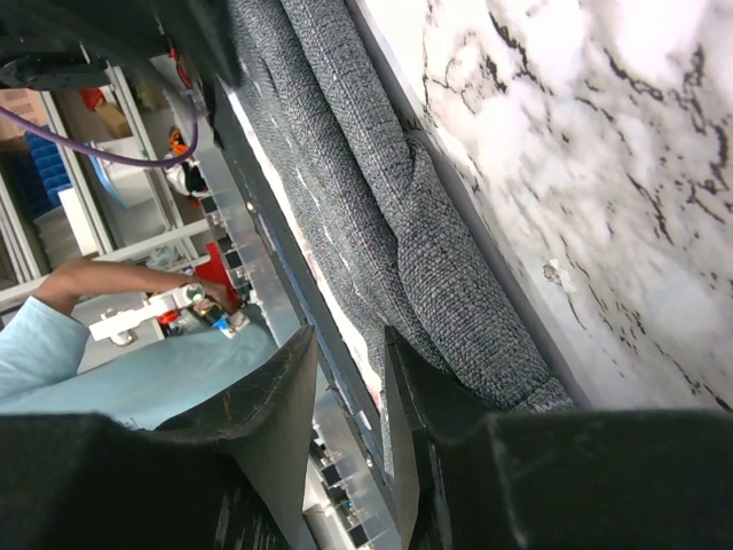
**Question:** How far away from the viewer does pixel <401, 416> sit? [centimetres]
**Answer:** 9.0

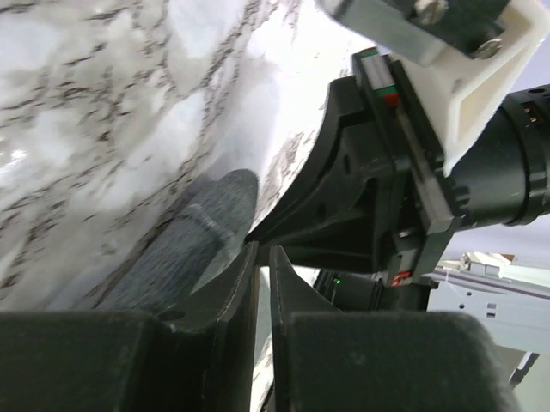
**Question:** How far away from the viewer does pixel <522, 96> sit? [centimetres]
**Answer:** 13.8

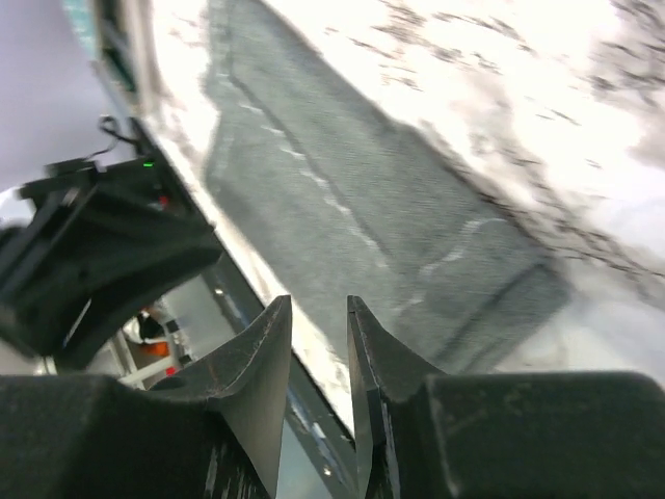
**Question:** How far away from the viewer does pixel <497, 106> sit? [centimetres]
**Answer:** 13.7

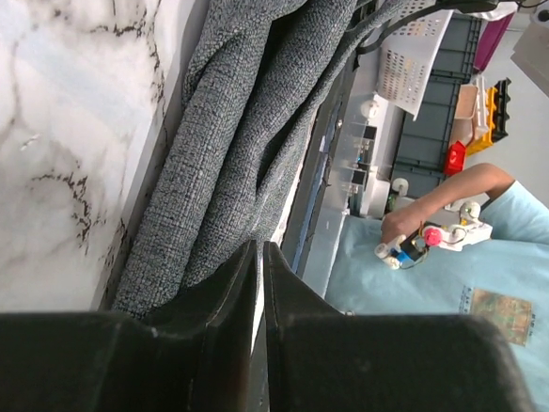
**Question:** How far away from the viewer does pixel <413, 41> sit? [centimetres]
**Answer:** 69.4

